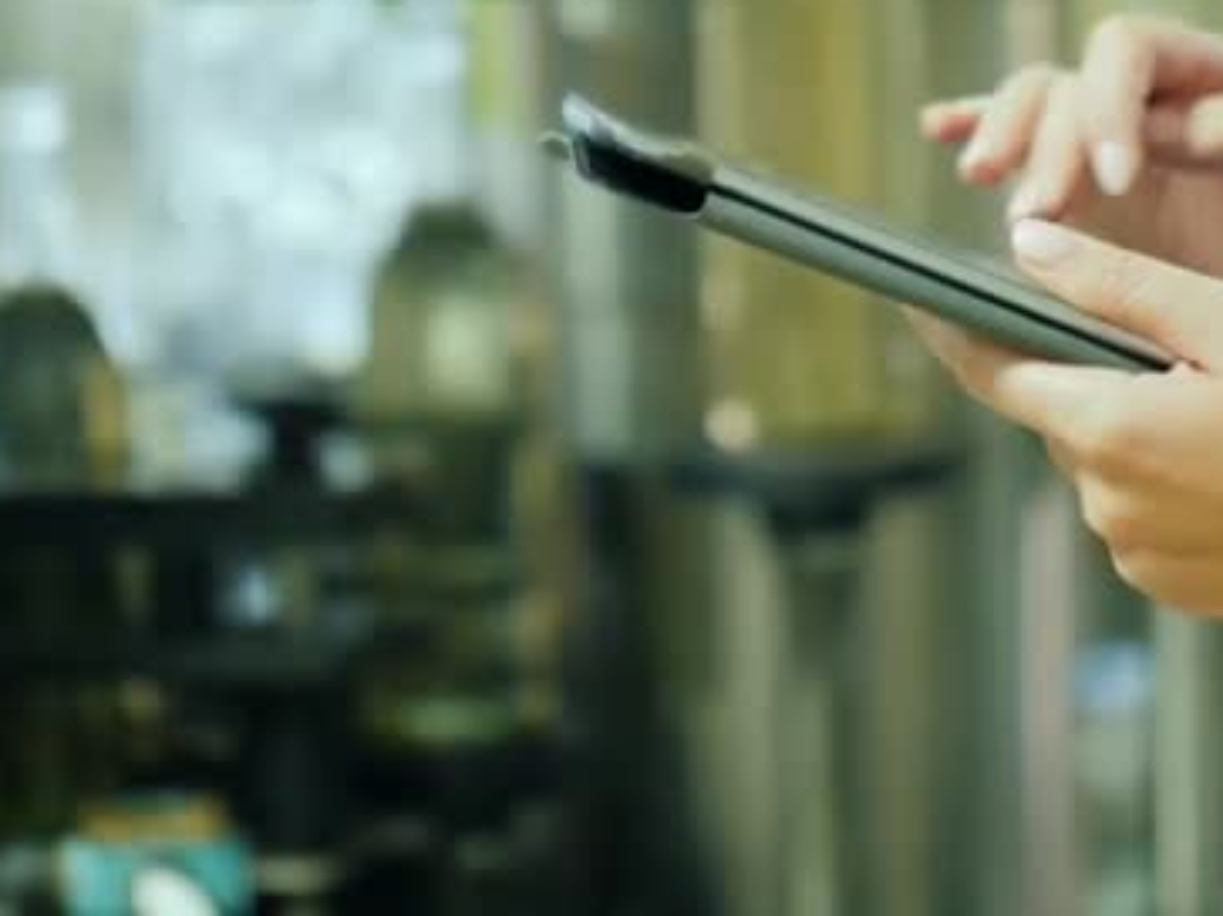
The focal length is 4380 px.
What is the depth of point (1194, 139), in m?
1.335
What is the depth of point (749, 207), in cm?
117.0
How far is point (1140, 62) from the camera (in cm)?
132.8
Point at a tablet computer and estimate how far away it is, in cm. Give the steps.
Position in the image: (840, 240)
Edge pixels: (550, 139), (1164, 368)
Size in the image = √((1164 - 550)² + (368 - 139)²) = 655 px
True size ≈ 17.5 cm
Depth = focal length × true size / size in the image = 4380 × 17.5 / 655 = 117.0 cm
